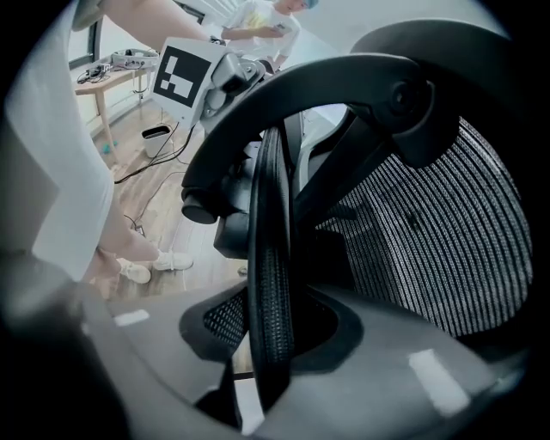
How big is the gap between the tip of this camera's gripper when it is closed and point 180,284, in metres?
0.975

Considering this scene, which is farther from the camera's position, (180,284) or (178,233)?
(178,233)

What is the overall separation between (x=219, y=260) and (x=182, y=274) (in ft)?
0.937

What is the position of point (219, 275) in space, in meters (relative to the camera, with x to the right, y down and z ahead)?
(-0.422, 0.438, 0.869)

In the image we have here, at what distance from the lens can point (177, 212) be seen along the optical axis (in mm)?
909

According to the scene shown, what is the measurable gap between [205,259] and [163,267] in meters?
0.309

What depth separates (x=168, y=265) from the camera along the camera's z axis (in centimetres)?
71.1

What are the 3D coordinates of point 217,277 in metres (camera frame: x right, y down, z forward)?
(-0.431, 0.448, 0.857)

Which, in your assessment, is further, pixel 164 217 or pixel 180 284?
pixel 164 217

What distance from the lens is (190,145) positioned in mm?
1260

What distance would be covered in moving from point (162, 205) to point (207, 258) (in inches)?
22.77

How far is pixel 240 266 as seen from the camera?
97.1 cm

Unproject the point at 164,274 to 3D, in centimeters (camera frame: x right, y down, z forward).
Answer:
(-76.3, 39.8, 67.9)

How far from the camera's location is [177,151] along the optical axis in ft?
3.758

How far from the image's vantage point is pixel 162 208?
0.859 m

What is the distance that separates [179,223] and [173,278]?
0.416 metres

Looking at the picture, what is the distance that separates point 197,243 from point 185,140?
4.268 feet

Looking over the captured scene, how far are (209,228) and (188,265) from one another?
330 millimetres

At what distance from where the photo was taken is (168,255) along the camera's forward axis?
0.743 m

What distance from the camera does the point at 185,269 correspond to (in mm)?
768

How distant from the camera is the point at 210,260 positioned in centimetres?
88.3

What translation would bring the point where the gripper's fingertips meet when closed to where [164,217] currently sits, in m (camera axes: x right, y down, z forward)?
(-0.874, -0.041, 0.731)
